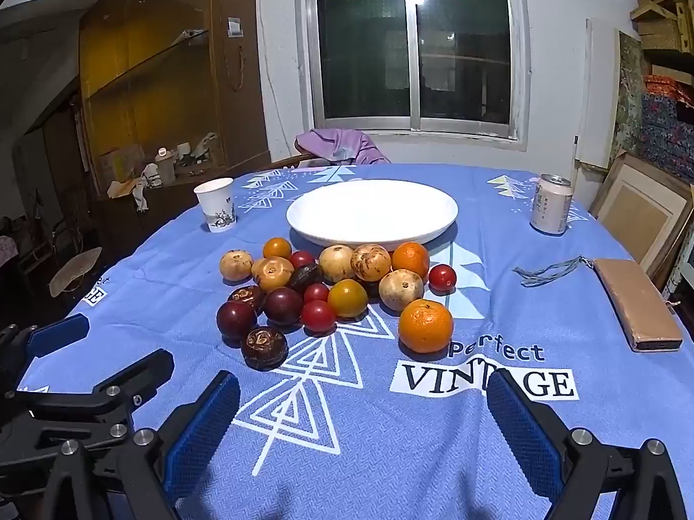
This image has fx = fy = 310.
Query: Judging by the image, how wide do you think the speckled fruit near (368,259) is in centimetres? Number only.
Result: 3.9
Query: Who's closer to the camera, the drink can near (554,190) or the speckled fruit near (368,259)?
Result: speckled fruit
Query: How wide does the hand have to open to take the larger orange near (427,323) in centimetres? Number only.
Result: 4.5
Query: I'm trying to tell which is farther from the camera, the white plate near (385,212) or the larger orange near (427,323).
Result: white plate
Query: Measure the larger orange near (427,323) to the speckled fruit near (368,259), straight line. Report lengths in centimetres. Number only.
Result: 9.1
